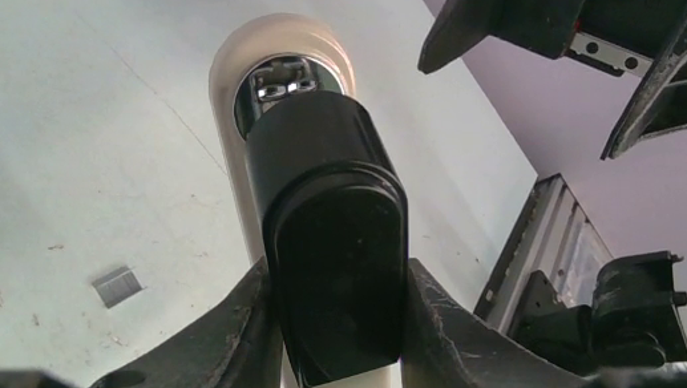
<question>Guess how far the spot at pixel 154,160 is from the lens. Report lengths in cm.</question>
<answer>34.3 cm</answer>
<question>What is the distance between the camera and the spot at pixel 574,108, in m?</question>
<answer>0.734 m</answer>
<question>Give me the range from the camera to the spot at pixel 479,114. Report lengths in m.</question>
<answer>0.685 m</answer>
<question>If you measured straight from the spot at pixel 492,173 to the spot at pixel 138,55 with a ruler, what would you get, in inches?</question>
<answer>16.4 in</answer>
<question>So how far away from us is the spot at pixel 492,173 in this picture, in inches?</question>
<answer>25.5 in</answer>
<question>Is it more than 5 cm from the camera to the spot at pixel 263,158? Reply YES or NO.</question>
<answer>YES</answer>
